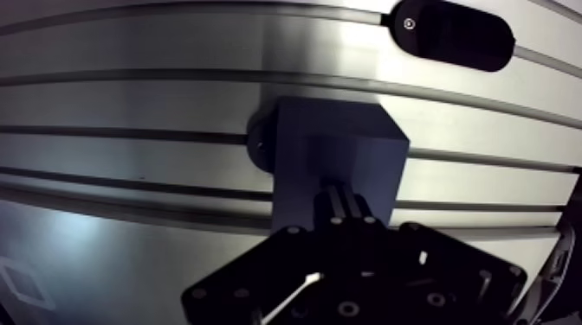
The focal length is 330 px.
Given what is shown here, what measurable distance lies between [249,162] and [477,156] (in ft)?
0.653

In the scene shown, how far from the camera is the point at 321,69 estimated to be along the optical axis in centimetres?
22.6

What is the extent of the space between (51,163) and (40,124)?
0.042 metres

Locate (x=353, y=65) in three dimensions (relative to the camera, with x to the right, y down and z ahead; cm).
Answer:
(5.3, -7.1, 22.3)

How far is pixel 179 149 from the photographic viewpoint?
0.259 metres

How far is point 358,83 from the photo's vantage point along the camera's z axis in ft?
0.769

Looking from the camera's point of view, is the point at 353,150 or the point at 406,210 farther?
the point at 406,210

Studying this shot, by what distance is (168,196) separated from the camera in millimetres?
283

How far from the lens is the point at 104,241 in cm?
29.5

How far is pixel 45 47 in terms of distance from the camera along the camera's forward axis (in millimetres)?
218

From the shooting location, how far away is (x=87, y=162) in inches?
10.55

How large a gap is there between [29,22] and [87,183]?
0.540 ft

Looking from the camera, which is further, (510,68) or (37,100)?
(37,100)

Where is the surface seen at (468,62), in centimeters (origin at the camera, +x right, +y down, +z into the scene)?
(13.6, -7.4, 20.3)

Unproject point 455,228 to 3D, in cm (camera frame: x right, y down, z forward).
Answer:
(17.2, 6.1, 28.6)

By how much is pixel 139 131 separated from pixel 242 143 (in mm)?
88

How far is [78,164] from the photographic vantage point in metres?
0.269

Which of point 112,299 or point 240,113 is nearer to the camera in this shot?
point 240,113

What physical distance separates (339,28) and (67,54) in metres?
0.215

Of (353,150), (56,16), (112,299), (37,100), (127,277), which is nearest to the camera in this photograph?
(353,150)

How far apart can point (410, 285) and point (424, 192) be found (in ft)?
0.661

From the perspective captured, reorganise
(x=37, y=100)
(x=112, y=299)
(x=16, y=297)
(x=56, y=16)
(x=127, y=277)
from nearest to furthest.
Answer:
(x=56, y=16), (x=37, y=100), (x=127, y=277), (x=112, y=299), (x=16, y=297)

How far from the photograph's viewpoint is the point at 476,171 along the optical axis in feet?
0.845
